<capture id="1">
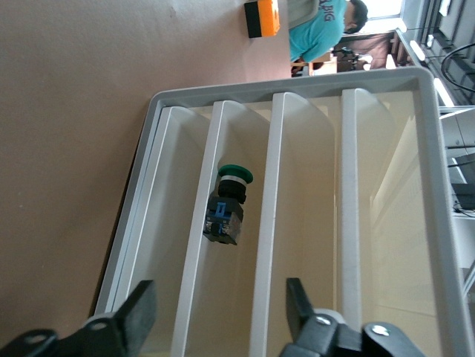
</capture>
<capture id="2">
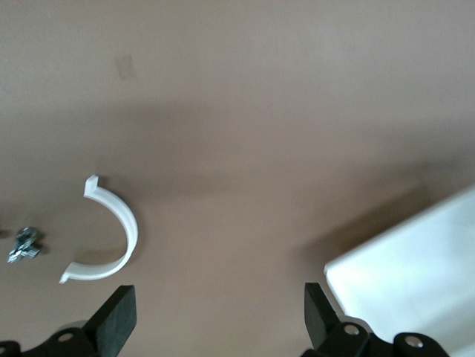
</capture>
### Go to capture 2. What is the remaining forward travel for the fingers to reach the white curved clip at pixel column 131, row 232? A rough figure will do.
approx. 291 mm

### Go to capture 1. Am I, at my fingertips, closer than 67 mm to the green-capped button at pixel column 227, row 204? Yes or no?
no

